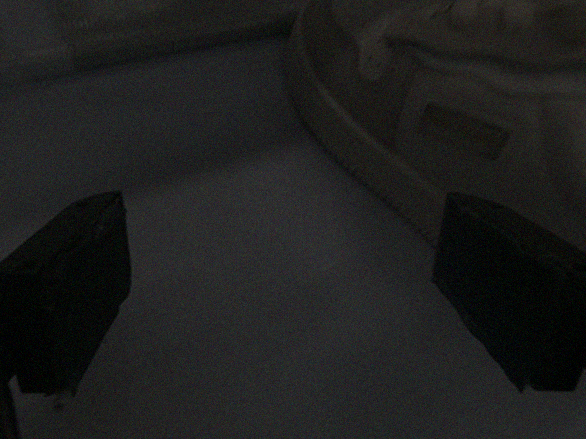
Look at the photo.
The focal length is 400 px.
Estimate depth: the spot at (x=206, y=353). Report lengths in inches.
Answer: 4
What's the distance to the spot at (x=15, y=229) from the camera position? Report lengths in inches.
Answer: 5
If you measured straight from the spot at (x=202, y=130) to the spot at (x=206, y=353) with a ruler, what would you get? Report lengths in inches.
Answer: 3
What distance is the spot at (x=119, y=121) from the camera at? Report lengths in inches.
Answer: 6
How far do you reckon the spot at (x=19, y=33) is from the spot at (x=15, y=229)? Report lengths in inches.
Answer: 4
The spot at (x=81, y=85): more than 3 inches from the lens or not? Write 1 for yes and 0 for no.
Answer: 1
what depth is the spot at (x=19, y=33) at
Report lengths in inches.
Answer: 6
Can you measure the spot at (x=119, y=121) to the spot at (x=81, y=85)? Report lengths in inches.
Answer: 1
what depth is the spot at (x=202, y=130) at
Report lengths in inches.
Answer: 6
